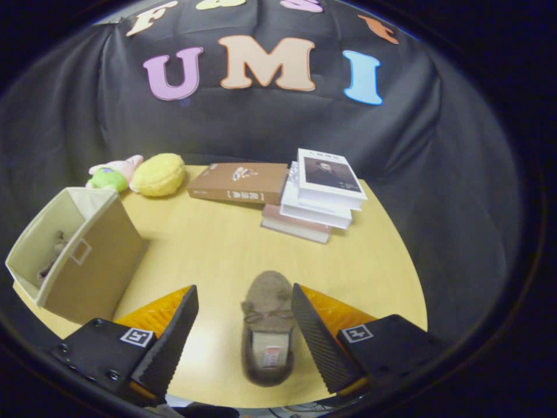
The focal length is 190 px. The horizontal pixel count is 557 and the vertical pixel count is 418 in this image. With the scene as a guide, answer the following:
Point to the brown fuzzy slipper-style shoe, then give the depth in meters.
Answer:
(267, 328), 0.205 meters

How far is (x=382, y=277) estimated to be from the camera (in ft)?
1.20

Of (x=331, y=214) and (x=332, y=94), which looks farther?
(x=332, y=94)

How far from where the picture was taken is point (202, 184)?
19.78 inches

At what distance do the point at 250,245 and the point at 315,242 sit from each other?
5.92 inches

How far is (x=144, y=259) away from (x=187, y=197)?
0.25m

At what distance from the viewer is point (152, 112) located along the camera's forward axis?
639 mm

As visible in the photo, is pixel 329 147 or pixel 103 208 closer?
pixel 103 208

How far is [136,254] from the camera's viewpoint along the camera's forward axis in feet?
1.01

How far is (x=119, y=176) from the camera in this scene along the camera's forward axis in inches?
17.60

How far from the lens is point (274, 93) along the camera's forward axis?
2.021ft

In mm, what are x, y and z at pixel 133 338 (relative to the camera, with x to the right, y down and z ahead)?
(-61, 66, 45)

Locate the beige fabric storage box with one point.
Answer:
[74,256]

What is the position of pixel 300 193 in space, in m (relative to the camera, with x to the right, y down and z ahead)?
(0.053, -0.041, 0.440)

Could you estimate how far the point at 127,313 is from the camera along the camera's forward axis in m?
0.22

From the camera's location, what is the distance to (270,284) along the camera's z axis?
0.27 meters

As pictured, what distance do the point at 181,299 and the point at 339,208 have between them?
1.299 ft

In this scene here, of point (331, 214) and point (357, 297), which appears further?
point (331, 214)

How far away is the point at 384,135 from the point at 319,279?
720 mm

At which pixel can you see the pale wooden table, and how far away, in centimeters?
(219, 244), 40.4 centimeters
